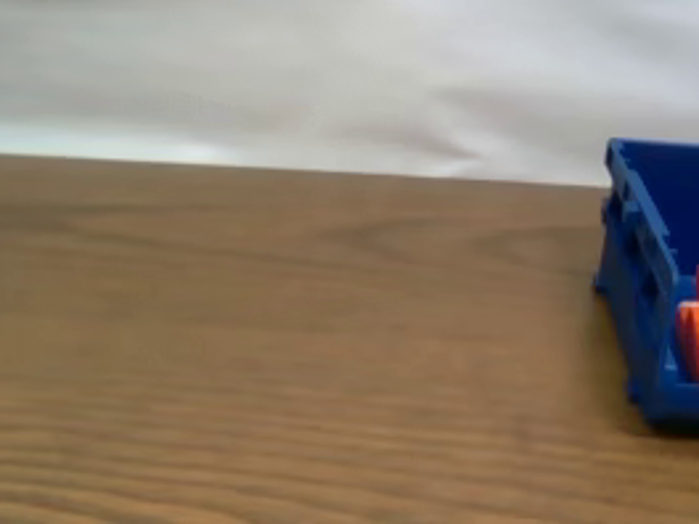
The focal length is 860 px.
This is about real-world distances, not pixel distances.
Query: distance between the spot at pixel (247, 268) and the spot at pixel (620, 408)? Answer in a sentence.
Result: They're about 9 in apart.
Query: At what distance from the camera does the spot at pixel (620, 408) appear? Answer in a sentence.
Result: It's roughly 16 in from the lens.
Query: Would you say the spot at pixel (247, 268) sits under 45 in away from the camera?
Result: Yes
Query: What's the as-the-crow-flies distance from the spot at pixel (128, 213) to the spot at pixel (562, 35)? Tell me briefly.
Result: Roughly 12 in.
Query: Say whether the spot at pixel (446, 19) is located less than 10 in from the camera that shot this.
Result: No
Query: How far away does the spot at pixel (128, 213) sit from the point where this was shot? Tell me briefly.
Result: 22 in, roughly.
